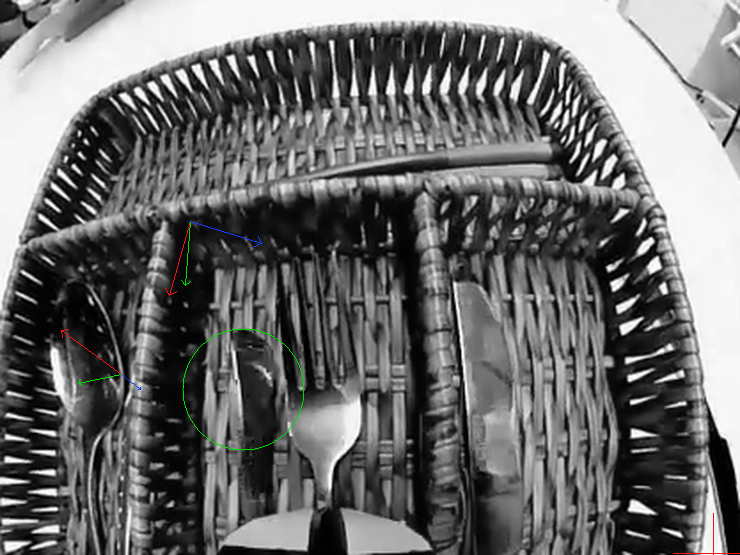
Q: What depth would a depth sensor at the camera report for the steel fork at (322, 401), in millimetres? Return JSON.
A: {"value_mm": 117}
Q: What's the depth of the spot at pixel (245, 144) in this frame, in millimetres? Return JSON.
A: {"value_mm": 177}
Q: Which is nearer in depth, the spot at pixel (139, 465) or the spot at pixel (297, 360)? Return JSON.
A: {"value": "spot at pixel (139, 465)"}
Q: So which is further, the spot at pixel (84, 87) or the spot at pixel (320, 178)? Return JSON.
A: {"value": "spot at pixel (84, 87)"}
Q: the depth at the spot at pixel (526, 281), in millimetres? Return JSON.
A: {"value_mm": 139}
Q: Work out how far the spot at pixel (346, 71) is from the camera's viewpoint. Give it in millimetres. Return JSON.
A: {"value_mm": 166}
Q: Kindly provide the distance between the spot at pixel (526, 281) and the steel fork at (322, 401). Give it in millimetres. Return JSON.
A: {"value_mm": 90}
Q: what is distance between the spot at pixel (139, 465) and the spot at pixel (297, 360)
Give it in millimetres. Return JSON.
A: {"value_mm": 62}
